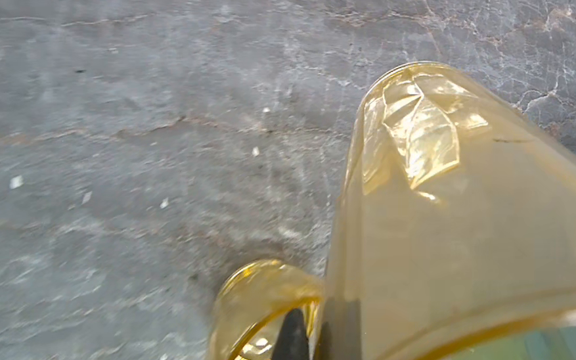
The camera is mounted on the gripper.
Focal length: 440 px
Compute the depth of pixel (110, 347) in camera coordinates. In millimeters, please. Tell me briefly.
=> Close to 266 mm.
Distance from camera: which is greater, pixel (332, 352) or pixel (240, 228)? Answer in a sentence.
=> Pixel (240, 228) is the more distant one.
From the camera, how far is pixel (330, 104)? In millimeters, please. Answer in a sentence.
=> That's 283 mm.
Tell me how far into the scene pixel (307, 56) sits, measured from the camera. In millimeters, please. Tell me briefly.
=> 275 mm or so.
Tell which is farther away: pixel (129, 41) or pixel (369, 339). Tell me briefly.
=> pixel (129, 41)
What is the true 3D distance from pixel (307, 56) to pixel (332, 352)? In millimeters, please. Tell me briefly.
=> Roughly 216 mm.
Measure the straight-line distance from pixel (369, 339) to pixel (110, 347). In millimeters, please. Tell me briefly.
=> Close to 218 mm.
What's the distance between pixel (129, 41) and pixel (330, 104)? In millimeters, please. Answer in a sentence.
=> I get 125 mm.
